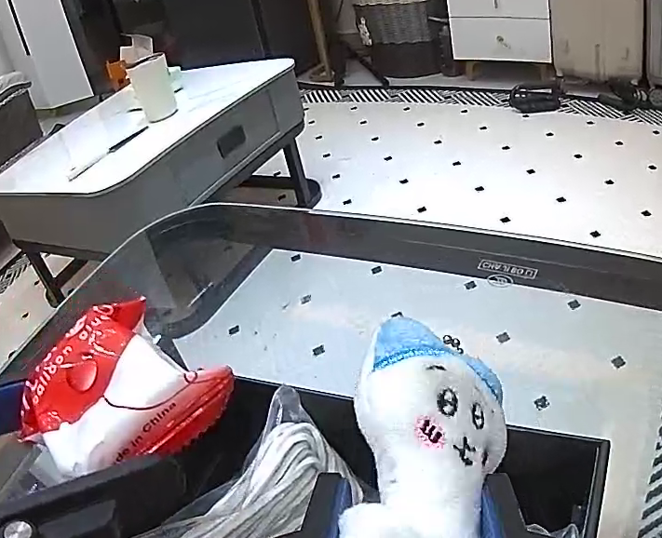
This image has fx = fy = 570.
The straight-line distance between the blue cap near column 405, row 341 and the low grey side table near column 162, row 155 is 93.5 cm.
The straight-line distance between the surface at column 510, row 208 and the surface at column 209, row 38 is 162.7 cm.
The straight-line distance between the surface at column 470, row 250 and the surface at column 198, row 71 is 119.3 cm.
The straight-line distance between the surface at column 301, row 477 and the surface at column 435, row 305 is 82.2 cm.
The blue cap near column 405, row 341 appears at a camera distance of 12.0 cm.
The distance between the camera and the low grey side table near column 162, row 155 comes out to 97.3 cm.
